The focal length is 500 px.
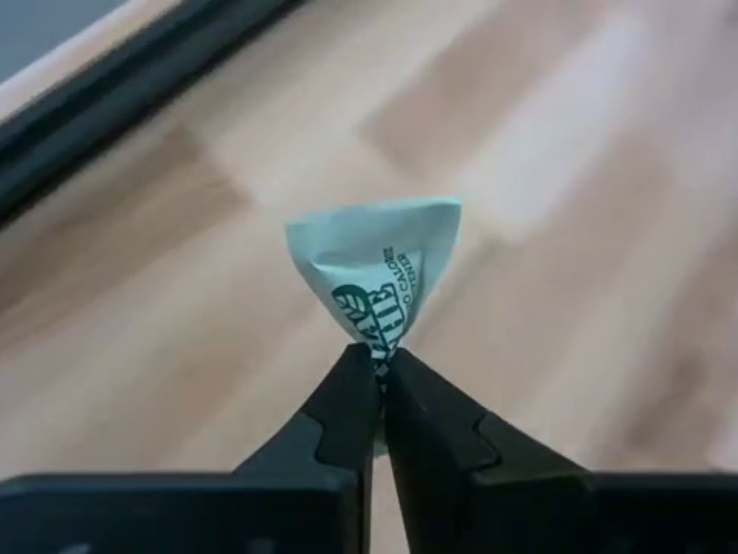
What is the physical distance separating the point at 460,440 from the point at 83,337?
15.0 centimetres

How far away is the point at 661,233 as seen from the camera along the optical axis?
0.266 metres

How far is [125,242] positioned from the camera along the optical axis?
176 mm

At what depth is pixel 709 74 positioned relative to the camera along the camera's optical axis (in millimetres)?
299

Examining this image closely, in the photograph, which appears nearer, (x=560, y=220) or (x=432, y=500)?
(x=432, y=500)

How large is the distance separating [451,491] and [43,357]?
157 millimetres

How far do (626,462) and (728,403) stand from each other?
2.84 inches

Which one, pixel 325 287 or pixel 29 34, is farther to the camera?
pixel 29 34

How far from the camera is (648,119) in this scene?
0.915ft

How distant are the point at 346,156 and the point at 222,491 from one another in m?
0.190

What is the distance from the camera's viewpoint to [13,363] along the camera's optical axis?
0.519ft

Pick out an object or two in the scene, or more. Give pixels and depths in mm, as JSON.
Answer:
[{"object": "sweetener packet", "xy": [378, 268], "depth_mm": 109}]

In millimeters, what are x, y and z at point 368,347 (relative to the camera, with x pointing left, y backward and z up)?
(0, -106, -15)

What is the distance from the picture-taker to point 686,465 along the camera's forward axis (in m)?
0.241

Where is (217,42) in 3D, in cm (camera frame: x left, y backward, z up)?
(5.8, -18.5, 8.9)

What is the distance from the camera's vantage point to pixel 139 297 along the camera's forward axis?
17.4 centimetres

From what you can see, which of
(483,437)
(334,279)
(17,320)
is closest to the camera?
(483,437)

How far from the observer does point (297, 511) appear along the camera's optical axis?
1.36 inches
